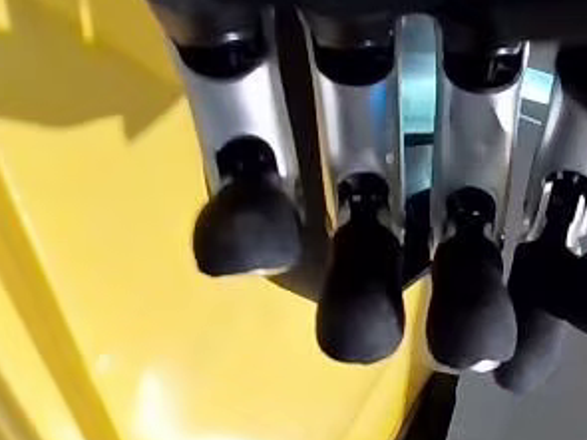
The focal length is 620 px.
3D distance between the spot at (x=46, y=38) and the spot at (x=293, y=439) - 23.5 cm.
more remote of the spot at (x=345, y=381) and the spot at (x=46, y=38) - The spot at (x=345, y=381).
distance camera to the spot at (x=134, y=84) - 14.6 cm.
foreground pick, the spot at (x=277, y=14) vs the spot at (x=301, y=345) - The spot at (x=277, y=14).
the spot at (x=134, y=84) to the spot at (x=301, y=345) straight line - 15.9 cm.
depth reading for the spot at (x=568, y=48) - 6.4 cm.
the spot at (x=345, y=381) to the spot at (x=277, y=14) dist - 28.4 cm.
